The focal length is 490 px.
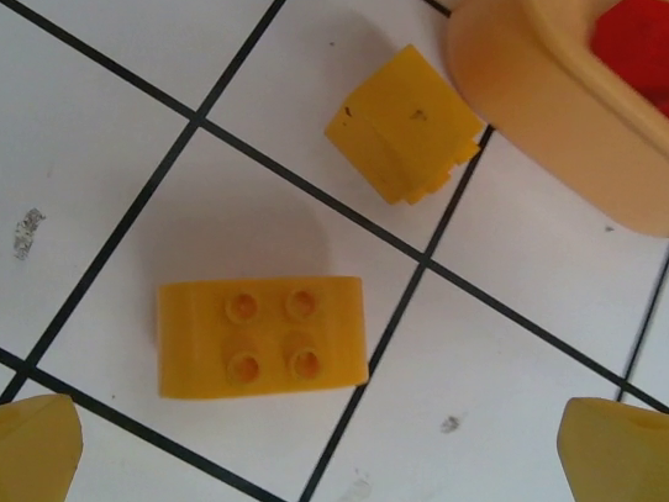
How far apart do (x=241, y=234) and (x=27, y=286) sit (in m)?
0.070

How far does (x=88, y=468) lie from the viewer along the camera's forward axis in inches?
5.86

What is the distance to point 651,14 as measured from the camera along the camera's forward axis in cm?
19.9

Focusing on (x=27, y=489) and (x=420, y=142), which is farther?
(x=420, y=142)

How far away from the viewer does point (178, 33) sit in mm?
175

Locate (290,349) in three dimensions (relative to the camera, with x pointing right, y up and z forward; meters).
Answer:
(-0.012, -0.027, 0.133)

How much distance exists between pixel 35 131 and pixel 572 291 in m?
0.211

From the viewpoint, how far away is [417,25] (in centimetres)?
20.3

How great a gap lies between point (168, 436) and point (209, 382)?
44mm

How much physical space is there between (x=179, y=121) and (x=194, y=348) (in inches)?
3.38

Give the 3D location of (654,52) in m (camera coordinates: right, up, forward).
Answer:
(0.129, 0.080, 0.199)

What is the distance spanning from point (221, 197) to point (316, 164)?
0.038 metres

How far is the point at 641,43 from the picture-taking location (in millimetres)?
198

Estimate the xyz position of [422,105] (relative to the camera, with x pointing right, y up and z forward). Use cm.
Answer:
(2.9, 4.8, 16.2)

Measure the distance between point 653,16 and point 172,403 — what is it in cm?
23.5

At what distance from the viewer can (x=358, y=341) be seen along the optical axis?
146 millimetres

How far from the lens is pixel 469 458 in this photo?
0.599ft

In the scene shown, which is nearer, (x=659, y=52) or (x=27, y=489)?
(x=27, y=489)

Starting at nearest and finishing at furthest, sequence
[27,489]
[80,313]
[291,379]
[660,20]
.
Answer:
[27,489] → [291,379] → [80,313] → [660,20]

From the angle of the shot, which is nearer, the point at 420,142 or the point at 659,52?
the point at 420,142

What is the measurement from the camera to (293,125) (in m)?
0.182

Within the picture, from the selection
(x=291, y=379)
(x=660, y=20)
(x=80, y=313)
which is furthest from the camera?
(x=660, y=20)

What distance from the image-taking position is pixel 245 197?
17.4 centimetres
